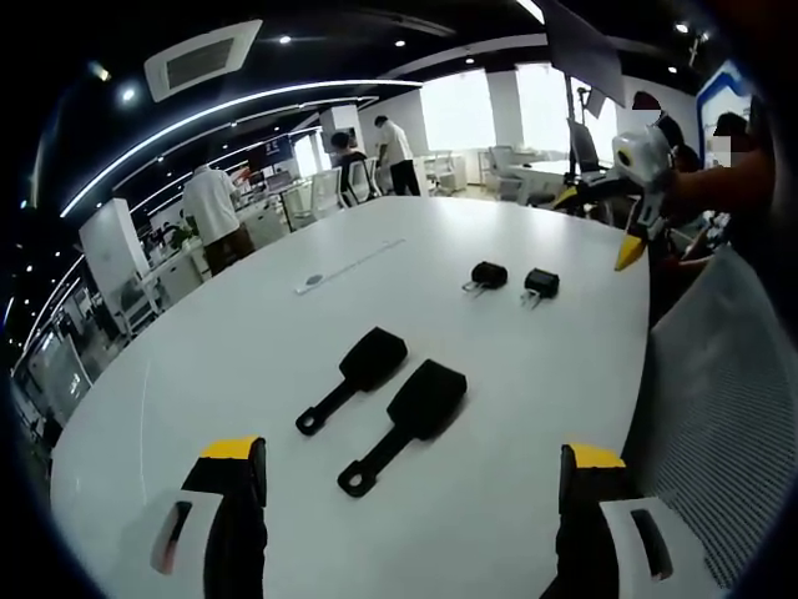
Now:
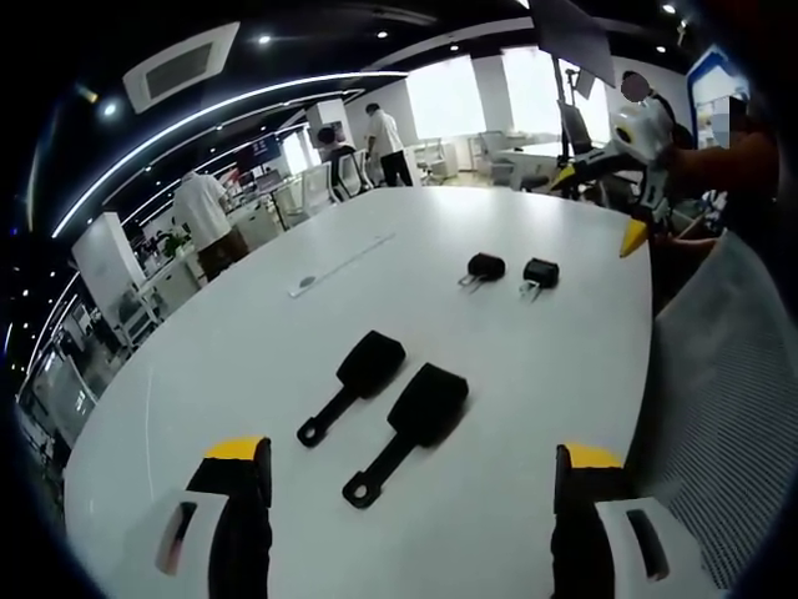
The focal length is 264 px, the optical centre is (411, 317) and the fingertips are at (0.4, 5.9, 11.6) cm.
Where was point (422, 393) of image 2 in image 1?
[421, 388]
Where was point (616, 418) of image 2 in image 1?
[611, 421]
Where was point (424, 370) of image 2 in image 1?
[425, 365]
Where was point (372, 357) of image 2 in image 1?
[374, 352]
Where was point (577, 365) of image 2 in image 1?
[574, 369]
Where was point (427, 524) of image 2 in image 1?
[421, 515]
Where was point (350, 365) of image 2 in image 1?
[353, 358]
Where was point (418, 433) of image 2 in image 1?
[416, 426]
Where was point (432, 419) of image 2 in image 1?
[431, 413]
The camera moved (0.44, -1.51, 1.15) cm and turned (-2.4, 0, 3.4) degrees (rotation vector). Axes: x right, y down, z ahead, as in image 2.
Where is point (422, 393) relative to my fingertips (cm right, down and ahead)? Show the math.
Match in image 1: (421, 388)
Lens distortion: too large to triangulate
Depth by eye ~ 23.8 cm
Right of the camera = (x - centre x) * depth / focal length = (422 - 411) * 23.8 / 264 = 1.0 cm
Down from the camera = (y - centre y) * depth / focal length = (393 - 317) * 23.8 / 264 = 6.9 cm
Offset = (right, down, depth) - fingertips = (1.0, 6.9, 23.8) - (0.4, 5.9, 11.6) = (0.6, 1.0, 12.2) cm
Between the fingers? no
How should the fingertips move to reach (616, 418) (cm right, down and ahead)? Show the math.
Match in image 1: (611, 421)
Lens distortion: too large to triangulate
Depth by eye ~ 18.9 cm
Right of the camera ~ 20.3 cm
Down from the camera ~ 10.0 cm
Offset = (right, down, depth) - fingertips = (20.3, 10.0, 18.9) - (0.4, 5.9, 11.6) = (19.9, 4.1, 7.3) cm
Between the fingers? no
